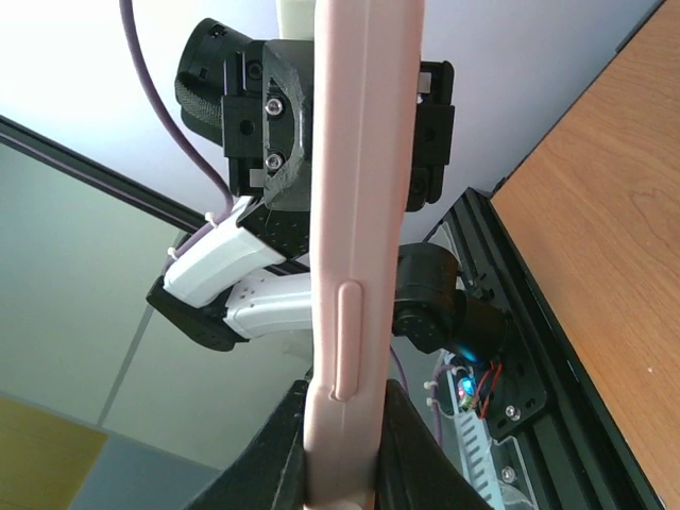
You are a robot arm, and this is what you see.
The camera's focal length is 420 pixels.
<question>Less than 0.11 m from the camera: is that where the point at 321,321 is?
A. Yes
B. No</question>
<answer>A</answer>
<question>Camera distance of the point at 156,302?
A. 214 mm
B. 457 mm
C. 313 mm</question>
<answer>B</answer>
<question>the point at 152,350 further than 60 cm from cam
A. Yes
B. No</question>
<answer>A</answer>
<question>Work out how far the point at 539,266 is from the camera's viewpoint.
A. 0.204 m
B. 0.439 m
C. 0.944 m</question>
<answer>B</answer>
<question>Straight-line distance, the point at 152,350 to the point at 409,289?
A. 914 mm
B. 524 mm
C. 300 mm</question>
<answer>A</answer>
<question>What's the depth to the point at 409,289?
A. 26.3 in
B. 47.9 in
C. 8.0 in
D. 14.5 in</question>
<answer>D</answer>
